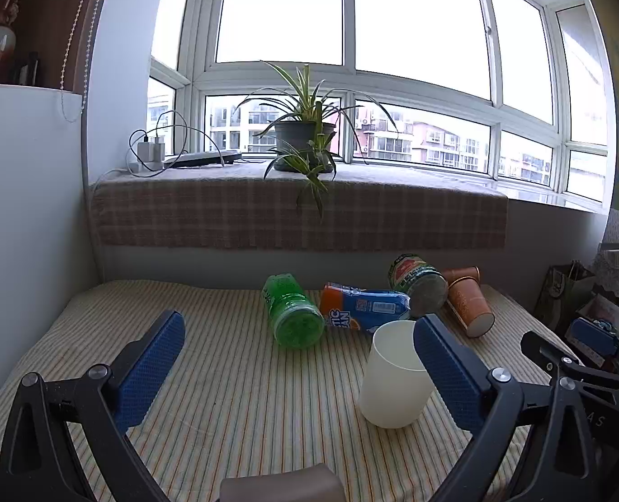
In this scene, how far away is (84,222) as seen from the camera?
44.0 centimetres

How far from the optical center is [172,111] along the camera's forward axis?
0.948 metres

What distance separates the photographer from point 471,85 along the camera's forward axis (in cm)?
113.3

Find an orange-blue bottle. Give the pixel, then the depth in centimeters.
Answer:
(364, 309), 35.8 centimeters

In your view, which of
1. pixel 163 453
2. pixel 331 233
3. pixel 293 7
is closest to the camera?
pixel 163 453

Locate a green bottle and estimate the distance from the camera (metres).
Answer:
[293, 311], 0.324 metres

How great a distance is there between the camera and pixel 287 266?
1.728 feet

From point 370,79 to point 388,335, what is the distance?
3.924 ft

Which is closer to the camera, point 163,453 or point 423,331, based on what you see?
point 423,331

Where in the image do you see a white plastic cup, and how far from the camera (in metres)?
[393,377], 0.206 metres

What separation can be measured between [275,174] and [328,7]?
1.083 meters

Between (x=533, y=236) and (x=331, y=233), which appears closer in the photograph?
(x=331, y=233)

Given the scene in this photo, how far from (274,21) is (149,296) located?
123.2 cm

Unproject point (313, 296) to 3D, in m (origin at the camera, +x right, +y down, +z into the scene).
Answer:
(0.007, 0.079, 0.479)

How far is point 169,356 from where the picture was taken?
0.275 feet

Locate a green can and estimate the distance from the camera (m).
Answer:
(419, 277), 0.393 m

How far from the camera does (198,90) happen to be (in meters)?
0.996

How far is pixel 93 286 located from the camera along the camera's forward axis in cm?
47.5

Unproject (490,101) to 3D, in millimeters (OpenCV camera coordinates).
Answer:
(1037, -822, 1158)

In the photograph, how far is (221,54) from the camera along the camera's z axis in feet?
3.180

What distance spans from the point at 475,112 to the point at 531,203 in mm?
916

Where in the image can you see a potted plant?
[305, 140]
